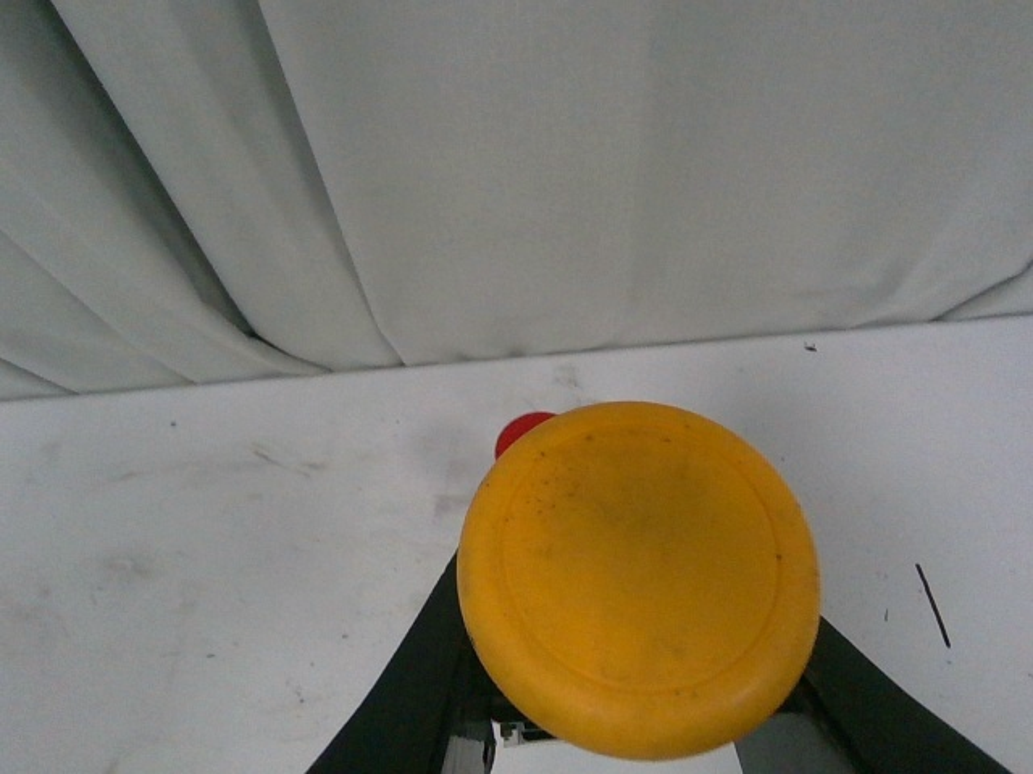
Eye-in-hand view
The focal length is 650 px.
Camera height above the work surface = 31 centimeters
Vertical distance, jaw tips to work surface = 22 centimeters
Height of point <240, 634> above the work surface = 0 centimeters
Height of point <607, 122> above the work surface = 17 centimeters
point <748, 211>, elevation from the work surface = 11 centimeters
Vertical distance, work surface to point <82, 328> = 8 centimeters
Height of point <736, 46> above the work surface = 19 centimeters
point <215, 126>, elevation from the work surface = 19 centimeters
